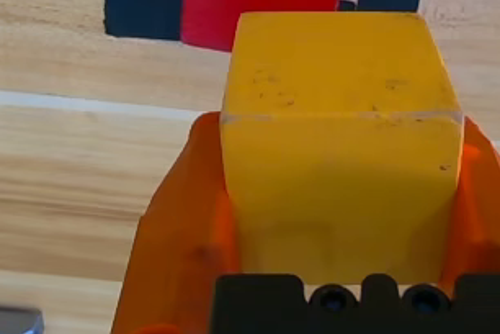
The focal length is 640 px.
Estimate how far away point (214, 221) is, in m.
0.109
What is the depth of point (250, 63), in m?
0.121
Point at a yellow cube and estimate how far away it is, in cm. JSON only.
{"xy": [342, 118], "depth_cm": 10.9}
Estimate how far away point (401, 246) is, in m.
0.123
